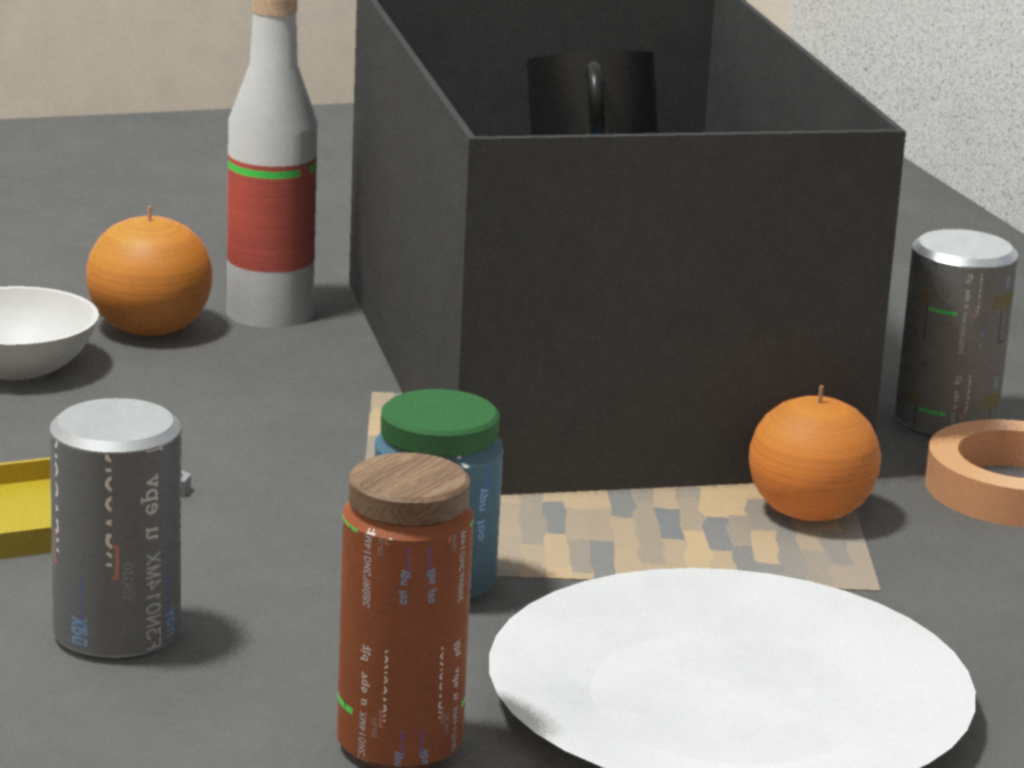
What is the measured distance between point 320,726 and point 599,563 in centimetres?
24.7

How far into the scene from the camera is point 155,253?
5.919 feet

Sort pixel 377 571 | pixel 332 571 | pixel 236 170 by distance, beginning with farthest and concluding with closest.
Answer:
1. pixel 236 170
2. pixel 332 571
3. pixel 377 571

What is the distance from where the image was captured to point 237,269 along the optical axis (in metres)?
1.865

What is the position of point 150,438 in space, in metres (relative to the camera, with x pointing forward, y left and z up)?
(1.370, 0.181, -0.027)

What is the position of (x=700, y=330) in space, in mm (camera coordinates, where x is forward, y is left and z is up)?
(1612, -111, 31)

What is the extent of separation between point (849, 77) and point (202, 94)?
2.382 metres

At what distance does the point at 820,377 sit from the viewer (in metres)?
1.641

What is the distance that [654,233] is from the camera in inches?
62.33

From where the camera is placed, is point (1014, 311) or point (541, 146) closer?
point (541, 146)

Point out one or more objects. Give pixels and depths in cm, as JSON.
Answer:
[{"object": "jar", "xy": [404, 610], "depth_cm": 127.7}, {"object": "plate", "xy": [729, 674], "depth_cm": 141.6}]

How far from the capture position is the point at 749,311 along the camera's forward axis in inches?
63.58

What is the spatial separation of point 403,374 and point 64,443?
1.398ft

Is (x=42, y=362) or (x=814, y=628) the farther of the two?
(x=42, y=362)

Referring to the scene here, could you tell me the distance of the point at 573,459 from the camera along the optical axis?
1625 mm

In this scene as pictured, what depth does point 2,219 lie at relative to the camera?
2062 millimetres

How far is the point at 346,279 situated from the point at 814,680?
0.662 meters

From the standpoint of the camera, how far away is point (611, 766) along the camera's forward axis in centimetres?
129.3
